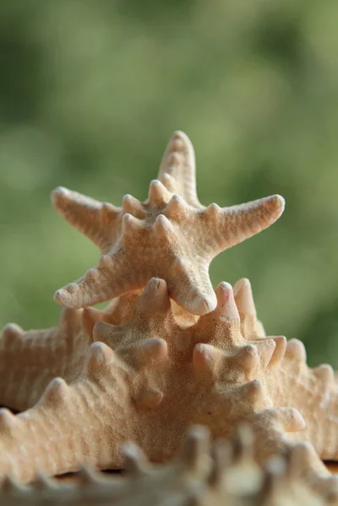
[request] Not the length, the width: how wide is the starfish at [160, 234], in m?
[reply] Around 0.052 m
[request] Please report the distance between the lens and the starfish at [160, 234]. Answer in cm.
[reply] Around 23.6 cm
